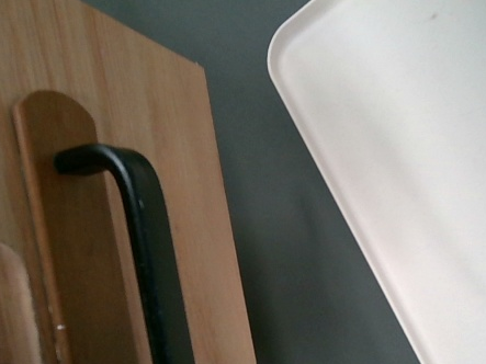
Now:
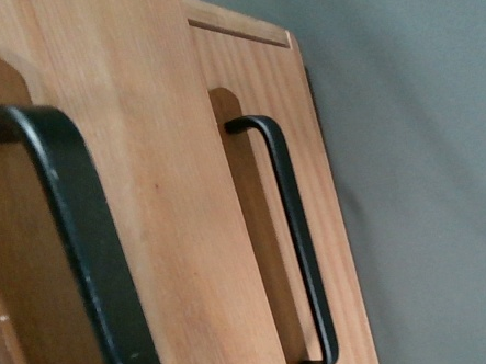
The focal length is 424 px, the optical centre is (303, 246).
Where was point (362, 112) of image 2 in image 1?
hidden
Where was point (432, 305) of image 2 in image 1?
out of view
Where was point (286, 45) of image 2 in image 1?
hidden
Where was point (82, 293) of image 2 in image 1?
on the gripper
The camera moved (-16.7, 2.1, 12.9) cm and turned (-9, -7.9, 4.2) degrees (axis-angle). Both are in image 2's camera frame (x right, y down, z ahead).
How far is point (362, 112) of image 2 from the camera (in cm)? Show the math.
Same point in image 1: hidden, so can't triangulate
Depth ≈ 35.0 cm
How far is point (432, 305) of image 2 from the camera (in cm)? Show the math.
Same point in image 1: out of view, so can't triangulate
Depth ≈ 36.9 cm
